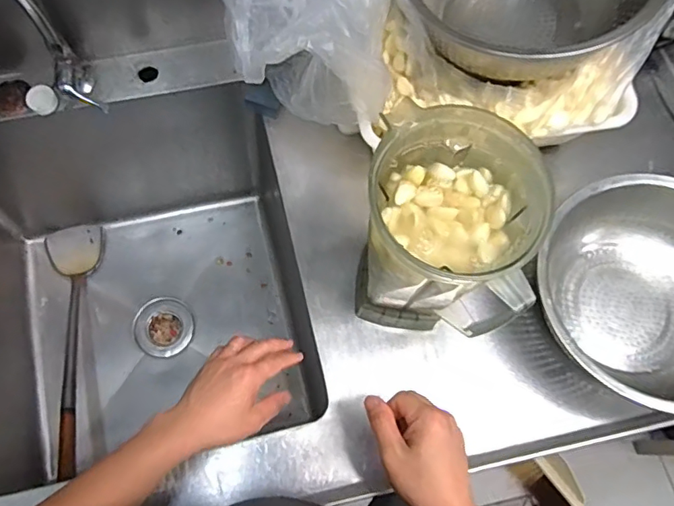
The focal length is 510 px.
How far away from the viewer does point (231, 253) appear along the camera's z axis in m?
1.06

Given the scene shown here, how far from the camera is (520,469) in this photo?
1.41 m

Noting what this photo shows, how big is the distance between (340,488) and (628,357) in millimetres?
401

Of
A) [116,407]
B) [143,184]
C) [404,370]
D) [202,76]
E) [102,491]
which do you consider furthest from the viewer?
[143,184]

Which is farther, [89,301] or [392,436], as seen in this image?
[89,301]

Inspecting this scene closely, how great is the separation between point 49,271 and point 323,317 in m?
0.68

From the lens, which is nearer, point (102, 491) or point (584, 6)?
point (102, 491)

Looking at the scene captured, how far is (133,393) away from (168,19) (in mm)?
653

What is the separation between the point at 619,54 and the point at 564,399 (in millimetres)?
414

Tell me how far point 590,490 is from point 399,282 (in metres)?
1.33

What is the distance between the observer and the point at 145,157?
964 millimetres

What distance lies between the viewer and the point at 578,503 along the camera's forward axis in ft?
4.41

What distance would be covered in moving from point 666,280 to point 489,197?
0.37m

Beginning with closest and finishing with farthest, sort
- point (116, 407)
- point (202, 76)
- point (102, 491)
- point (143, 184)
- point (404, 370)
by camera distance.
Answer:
point (102, 491), point (404, 370), point (202, 76), point (116, 407), point (143, 184)

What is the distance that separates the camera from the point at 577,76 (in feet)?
2.15

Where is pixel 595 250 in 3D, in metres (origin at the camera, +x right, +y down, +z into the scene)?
(0.343, -0.001, 0.720)

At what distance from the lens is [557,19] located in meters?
0.68

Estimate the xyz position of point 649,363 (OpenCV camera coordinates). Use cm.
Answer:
(38.9, 14.1, 67.0)

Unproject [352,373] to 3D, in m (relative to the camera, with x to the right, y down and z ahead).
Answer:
(0.017, 0.152, 0.637)

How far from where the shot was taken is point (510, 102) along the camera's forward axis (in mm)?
612

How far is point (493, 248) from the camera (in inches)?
18.57

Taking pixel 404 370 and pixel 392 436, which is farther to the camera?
pixel 404 370

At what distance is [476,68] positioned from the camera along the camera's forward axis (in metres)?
0.64
